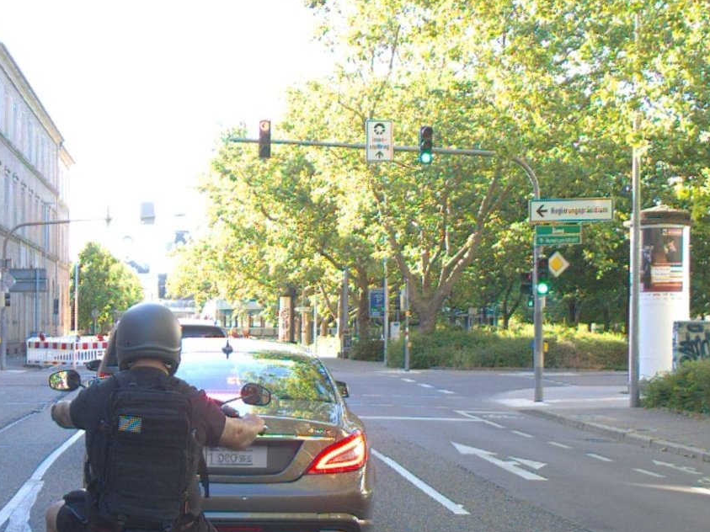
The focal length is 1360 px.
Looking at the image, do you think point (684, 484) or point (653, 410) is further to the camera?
point (653, 410)

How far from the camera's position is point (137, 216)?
2023 inches

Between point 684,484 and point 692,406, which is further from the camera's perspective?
point 692,406

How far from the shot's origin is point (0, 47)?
59.6 meters

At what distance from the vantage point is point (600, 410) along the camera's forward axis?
2628 cm

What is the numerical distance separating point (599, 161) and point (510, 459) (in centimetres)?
3682

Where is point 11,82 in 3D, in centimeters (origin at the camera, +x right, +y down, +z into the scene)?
(-1691, -864, 6610)

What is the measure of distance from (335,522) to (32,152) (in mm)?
70078

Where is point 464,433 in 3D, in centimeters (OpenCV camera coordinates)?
(168, 247, 2124)

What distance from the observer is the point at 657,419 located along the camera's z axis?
935 inches

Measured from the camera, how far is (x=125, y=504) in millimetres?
4796

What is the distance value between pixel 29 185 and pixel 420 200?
1148 inches

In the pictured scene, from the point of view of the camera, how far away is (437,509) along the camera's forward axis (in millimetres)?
11684

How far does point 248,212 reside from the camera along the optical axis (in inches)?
2991

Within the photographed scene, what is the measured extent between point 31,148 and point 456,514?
66.9m

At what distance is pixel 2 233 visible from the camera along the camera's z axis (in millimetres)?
62287

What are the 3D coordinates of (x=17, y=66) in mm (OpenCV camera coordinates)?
(-16201, -9126, 64438)

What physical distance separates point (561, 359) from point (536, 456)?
35566 millimetres

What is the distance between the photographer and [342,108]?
5304 centimetres

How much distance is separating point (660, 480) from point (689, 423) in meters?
7.78
